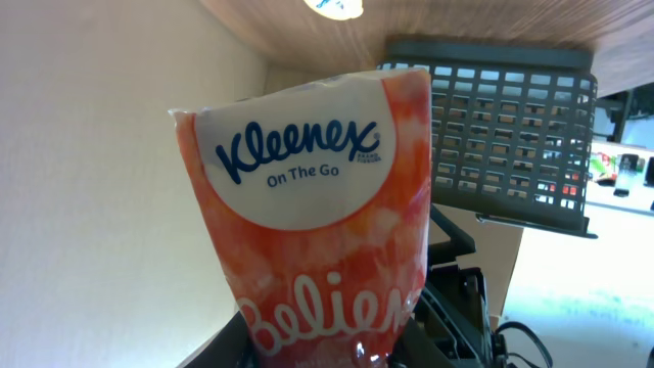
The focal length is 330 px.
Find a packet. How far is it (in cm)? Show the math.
Position in the image: (308, 158)
Opposite edges: (217, 251), (428, 207)
Span in the image = sqrt((428 - 217)^2 + (251 - 207)^2) = 216 px
Physical span: about 4.5 cm
Depth = focal length * physical span / span in the image = 330 * 4.5 / 216 = 6.9 cm
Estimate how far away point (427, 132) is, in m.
0.068
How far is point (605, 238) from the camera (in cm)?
247.5
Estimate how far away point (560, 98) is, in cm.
49.8
